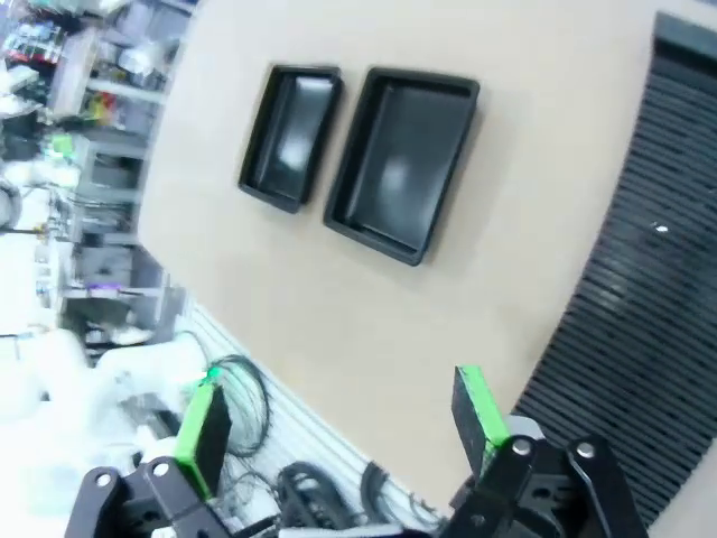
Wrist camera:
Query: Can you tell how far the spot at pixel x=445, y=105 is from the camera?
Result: Estimated at 38.9 cm.
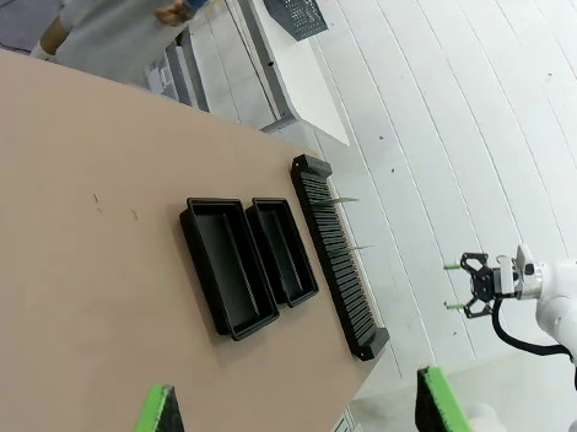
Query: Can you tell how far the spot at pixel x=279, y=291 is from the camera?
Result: Estimated at 70.9 cm.
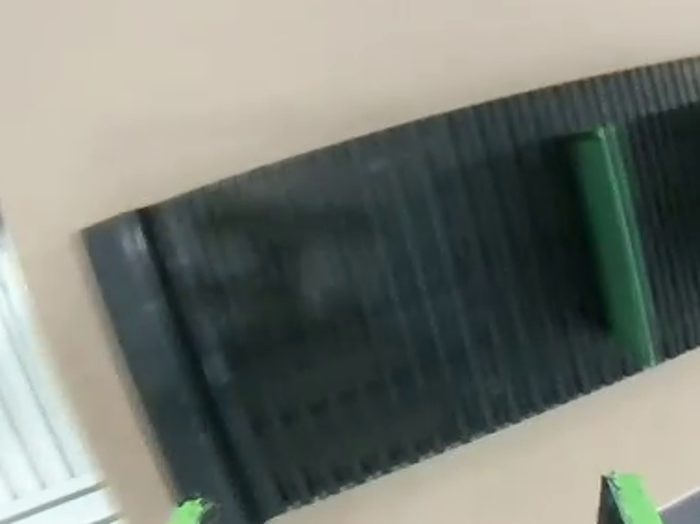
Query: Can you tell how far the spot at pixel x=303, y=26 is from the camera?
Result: Estimated at 34.9 cm.
